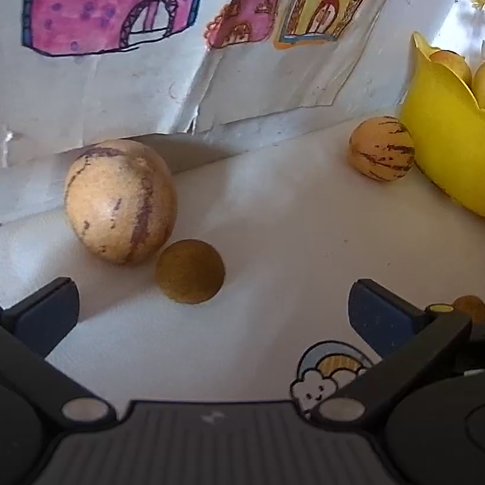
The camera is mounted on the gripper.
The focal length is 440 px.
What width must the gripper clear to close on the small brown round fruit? The real-world width of the small brown round fruit is close to 2.8cm.
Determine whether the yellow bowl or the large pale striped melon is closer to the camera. Of the yellow bowl and the large pale striped melon, the lower depth value goes to the large pale striped melon.
